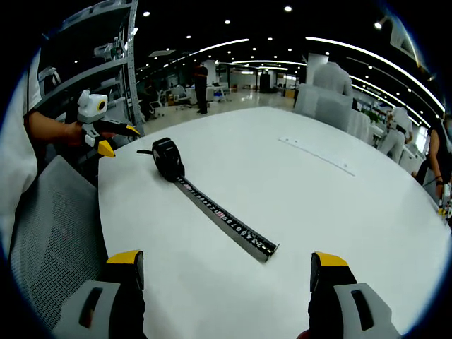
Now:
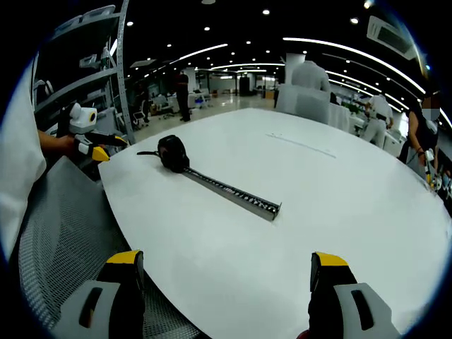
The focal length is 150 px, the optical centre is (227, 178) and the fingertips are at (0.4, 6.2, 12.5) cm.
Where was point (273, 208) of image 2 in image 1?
[268, 248]
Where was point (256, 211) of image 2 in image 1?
[247, 247]
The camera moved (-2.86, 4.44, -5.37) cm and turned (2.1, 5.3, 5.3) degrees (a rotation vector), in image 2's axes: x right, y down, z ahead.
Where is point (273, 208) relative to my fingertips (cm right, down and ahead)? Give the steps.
In image 1: (268, 248)
Lens distortion: too large to triangulate
Estimated depth ≈ 23.6 cm
Right of the camera ≈ 7.5 cm
Down from the camera ≈ 4.8 cm
Offset = (right, down, depth) - fingertips = (7.5, 4.8, 23.6) - (0.4, 6.2, 12.5) = (7.1, -1.4, 11.1) cm
Would the fingertips close on that exact spot? no
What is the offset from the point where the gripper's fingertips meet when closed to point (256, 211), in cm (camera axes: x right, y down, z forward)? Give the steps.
In image 1: (247, 247)
Lens distortion: too large to triangulate
Estimated depth ≈ 24.0 cm
Right of the camera = (x - centre x) * depth / focal length = (256 - 227) * 24.0 / 150 = 4.6 cm
Down from the camera = (y - centre y) * depth / focal length = (211 - 178) * 24.0 / 150 = 5.3 cm
Offset = (right, down, depth) - fingertips = (4.6, 5.3, 24.0) - (0.4, 6.2, 12.5) = (4.2, -0.9, 11.5) cm
Would the fingertips close on that exact spot? no
